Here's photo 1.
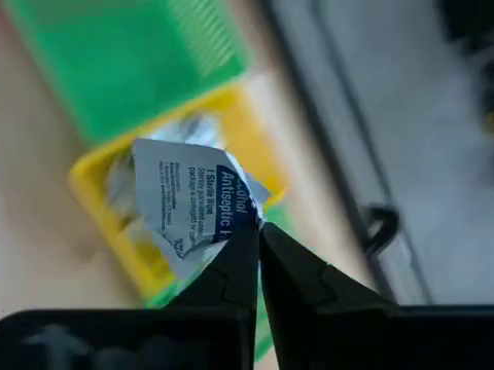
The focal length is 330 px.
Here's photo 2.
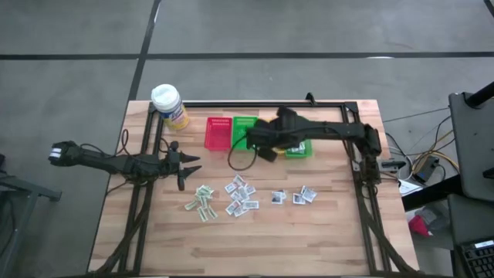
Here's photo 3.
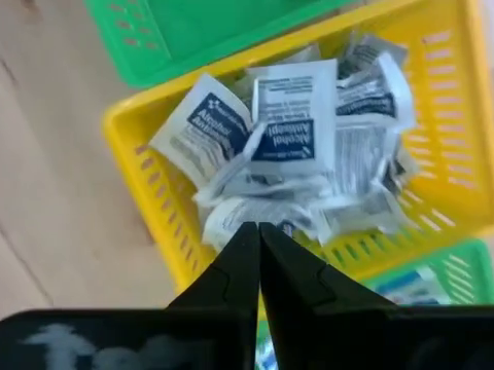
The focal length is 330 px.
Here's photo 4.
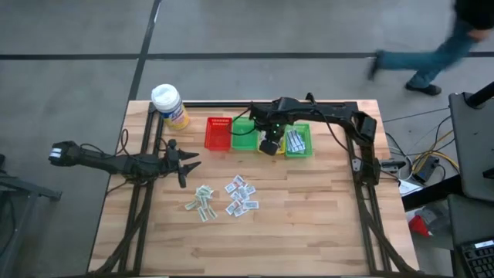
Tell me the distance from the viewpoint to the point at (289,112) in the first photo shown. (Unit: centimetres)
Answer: About 40.5 centimeters
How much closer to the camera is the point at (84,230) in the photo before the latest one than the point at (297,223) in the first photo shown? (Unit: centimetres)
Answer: 20.6 centimeters
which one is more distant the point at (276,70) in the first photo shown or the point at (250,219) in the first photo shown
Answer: The point at (276,70) in the first photo shown
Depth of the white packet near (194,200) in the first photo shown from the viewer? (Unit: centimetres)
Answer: About 11.1 centimeters
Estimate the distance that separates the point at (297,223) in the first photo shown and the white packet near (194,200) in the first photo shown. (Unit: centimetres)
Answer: About 31.1 centimeters
